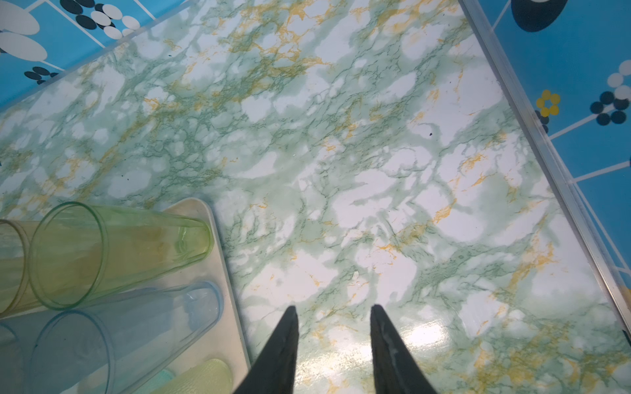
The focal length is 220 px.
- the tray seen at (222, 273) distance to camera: 12 in.
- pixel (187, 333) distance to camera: 10 in.
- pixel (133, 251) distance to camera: 8 in.
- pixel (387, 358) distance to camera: 3 in.
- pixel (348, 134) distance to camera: 12 in.
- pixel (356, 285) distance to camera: 11 in.
